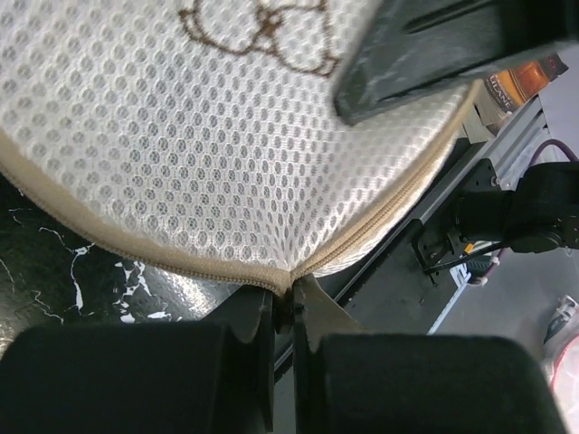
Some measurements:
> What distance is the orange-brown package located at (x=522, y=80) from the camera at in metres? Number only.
0.443
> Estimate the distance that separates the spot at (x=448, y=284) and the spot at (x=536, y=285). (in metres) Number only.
0.254
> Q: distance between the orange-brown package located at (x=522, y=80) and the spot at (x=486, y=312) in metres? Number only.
0.317
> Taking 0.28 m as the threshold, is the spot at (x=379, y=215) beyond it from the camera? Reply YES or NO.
NO
